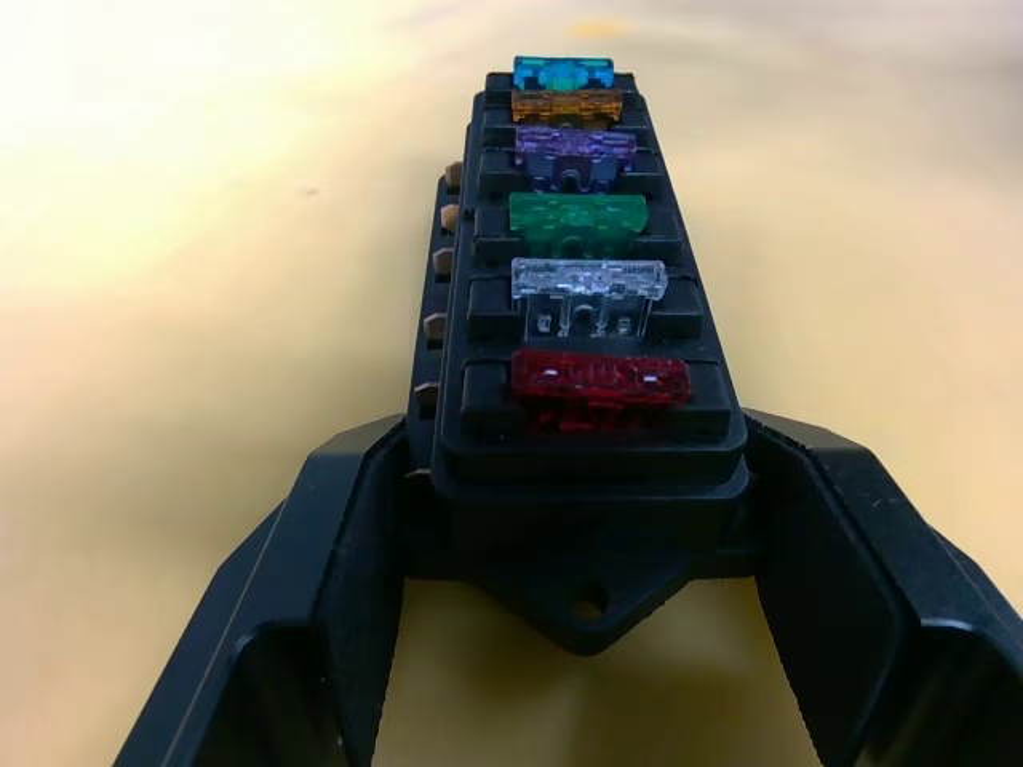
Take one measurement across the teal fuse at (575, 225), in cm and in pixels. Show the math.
Physical span ≈ 2.1 cm
Opposite edges: (510, 224), (642, 227)
Span in the image = √((642 - 510)² + (227 - 224)²) = 132 px
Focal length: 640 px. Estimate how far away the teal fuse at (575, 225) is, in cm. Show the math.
Distance = focal length · physical span / span in the image = 640 · 2.1 / 132 = 10.2 cm
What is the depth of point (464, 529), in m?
0.078
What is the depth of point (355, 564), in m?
0.064
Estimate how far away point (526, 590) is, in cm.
7.9
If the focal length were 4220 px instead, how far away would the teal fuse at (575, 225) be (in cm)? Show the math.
Distance = focal length · physical span / span in the image = 4220 · 2.1 / 132 = 67.1 cm
